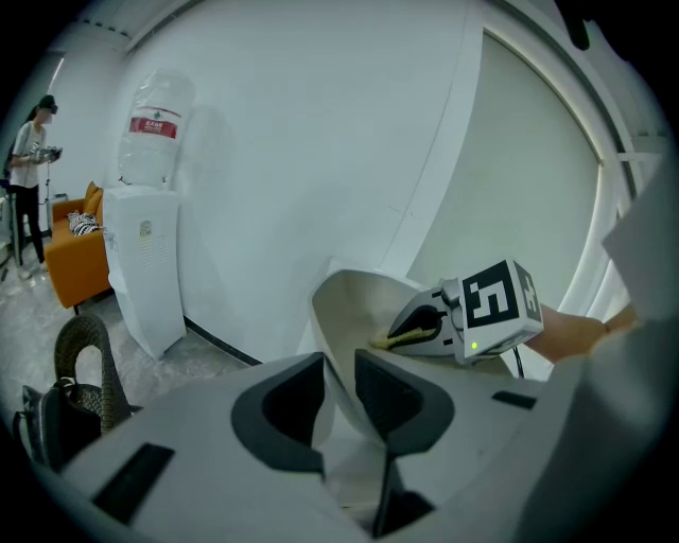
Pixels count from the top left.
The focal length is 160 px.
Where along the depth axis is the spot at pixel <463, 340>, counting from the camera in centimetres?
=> 14.1 centimeters.
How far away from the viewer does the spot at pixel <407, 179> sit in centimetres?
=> 42.1 centimeters.
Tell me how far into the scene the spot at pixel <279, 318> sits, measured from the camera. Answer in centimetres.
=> 63.1 centimeters.
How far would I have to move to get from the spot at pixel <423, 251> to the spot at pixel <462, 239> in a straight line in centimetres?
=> 18.3 centimeters.
